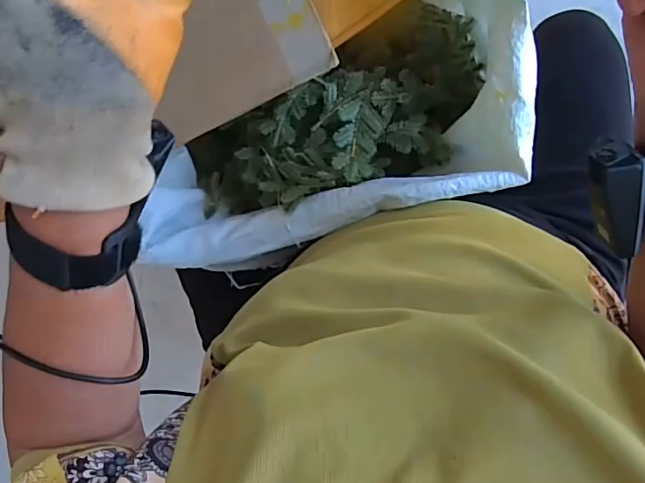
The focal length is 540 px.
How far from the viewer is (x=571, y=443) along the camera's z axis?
0.674 feet

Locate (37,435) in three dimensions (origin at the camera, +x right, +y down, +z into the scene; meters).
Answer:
(-0.173, 0.119, 0.283)

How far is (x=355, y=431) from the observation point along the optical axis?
0.24 m

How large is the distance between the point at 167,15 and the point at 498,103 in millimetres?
301

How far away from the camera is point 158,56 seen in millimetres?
198

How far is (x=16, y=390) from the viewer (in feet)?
0.90

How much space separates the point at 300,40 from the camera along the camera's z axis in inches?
11.45

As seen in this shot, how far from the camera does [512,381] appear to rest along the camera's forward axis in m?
0.23

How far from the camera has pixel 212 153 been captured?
0.58m

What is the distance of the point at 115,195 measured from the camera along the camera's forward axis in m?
0.21

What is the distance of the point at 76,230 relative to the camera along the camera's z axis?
0.21m

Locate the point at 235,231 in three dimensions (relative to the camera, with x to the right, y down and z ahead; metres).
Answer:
(-0.080, -0.009, 0.496)

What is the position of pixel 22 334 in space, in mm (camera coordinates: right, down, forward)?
(-162, 49, 258)
